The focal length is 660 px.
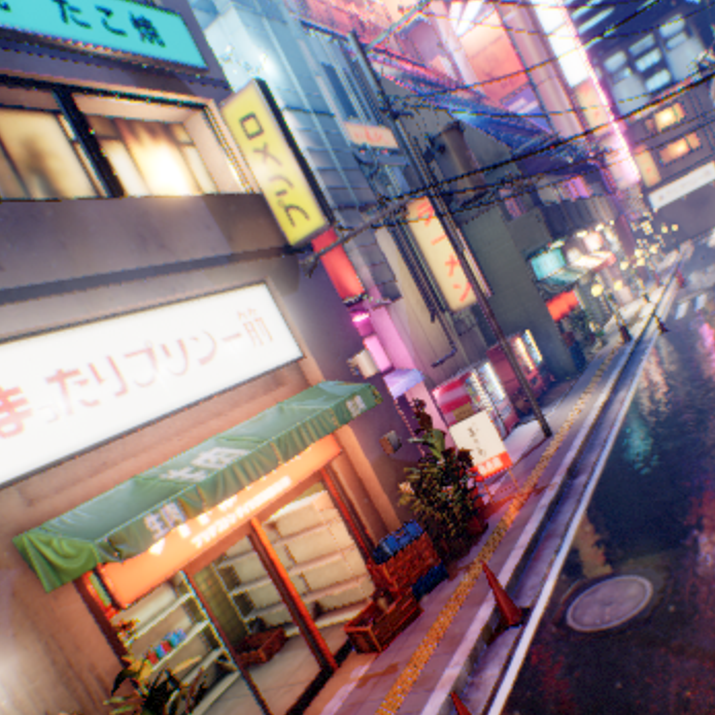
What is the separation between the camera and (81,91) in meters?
9.41

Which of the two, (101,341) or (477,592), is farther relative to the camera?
(477,592)

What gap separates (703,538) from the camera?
24.1ft

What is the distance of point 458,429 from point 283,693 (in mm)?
5542

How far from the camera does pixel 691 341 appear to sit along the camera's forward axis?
18.0 meters

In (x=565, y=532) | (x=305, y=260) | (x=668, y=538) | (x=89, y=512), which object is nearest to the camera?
(x=89, y=512)

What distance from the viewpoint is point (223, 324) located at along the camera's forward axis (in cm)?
957

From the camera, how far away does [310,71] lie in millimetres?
17829

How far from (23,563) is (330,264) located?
9.96 metres

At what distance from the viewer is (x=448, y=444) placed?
55.3 feet

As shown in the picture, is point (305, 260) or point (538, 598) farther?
point (305, 260)

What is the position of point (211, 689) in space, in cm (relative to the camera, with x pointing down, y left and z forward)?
(523, 224, 1035)

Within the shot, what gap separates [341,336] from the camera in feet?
37.6

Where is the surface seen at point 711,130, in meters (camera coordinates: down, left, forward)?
(-20.18, -31.92, 57.04)

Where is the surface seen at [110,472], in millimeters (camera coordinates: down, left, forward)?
(1291, 2629, 7498)

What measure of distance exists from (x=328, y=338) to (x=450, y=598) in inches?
182

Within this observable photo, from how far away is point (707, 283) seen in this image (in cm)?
2715

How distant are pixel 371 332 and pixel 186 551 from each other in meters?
9.92

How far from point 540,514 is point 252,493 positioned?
471 cm

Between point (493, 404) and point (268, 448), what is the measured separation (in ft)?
34.4

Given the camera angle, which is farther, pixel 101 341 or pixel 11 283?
pixel 101 341

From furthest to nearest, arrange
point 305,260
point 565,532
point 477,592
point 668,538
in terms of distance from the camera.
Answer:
point 305,260 → point 565,532 → point 477,592 → point 668,538

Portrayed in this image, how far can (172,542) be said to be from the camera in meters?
7.62
